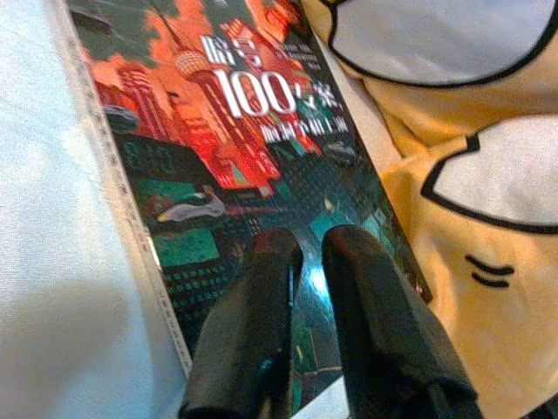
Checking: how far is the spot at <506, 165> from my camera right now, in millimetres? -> 196 millimetres.
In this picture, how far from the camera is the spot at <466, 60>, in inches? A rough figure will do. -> 9 inches.
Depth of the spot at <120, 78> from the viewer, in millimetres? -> 135 millimetres.
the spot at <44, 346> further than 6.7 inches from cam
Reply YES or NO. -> NO.
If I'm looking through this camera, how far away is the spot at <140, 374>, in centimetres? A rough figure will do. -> 12 centimetres.
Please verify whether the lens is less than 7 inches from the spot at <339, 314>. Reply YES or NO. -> YES.
